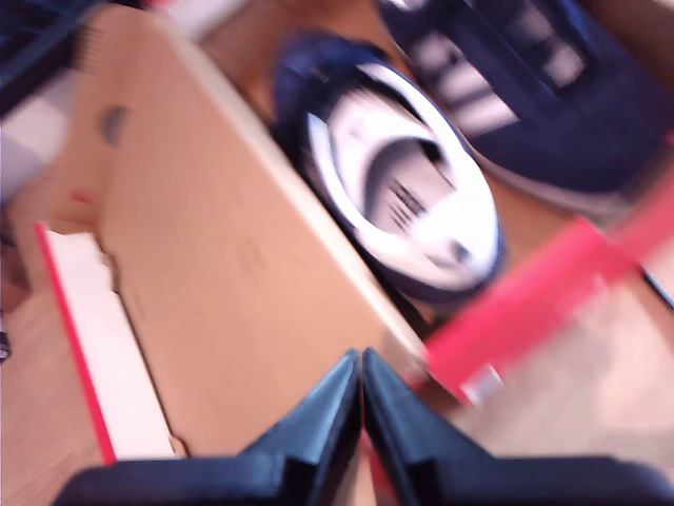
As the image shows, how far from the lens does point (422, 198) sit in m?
0.302

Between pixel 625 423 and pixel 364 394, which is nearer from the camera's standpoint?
pixel 364 394

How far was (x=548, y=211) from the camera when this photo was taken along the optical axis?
0.304 metres

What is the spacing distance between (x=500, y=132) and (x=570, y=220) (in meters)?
0.070

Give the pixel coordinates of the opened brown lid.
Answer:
(210, 244)

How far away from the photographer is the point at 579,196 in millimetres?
285

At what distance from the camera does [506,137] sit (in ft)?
0.993

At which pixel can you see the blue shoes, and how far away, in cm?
[421,178], 30.3 cm

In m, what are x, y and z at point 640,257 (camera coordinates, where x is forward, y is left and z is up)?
(0.265, -0.161, 0.003)

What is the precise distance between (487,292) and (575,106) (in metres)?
0.133

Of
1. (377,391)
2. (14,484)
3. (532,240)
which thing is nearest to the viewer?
(377,391)

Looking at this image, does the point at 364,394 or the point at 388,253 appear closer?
the point at 364,394

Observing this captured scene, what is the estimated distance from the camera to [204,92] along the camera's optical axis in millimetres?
295

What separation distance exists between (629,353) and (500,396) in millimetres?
71

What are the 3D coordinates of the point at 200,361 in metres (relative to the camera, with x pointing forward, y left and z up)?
(0.301, 0.093, -0.062)

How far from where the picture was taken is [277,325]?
9.57 inches

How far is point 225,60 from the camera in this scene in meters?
0.405

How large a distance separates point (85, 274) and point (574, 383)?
370mm

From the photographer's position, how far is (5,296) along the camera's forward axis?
0.439 meters
